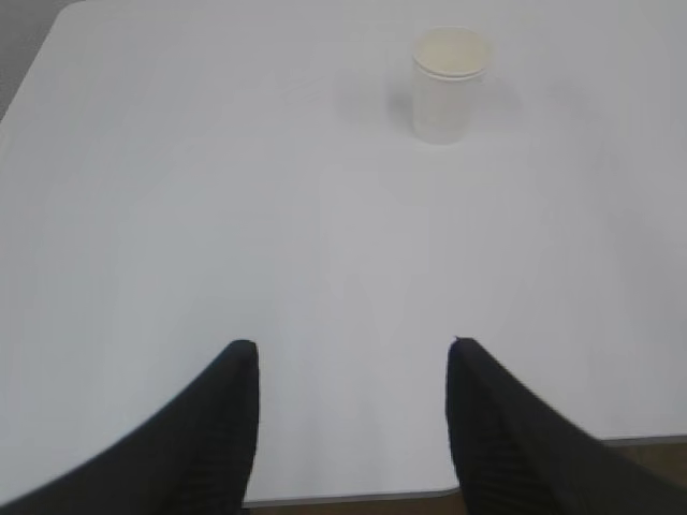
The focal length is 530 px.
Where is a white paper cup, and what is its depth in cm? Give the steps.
Location: (452, 56)
Endpoints: (451, 27), (451, 142)
Size in the image = 142 - 27 = 115 px
True size ≈ 10.3 cm
Distance from the camera = focal length × true size / size in the image = 530 × 10.3 / 115 = 47.5 cm
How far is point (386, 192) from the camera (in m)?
0.455
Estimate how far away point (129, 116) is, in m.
0.518
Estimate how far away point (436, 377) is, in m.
0.348
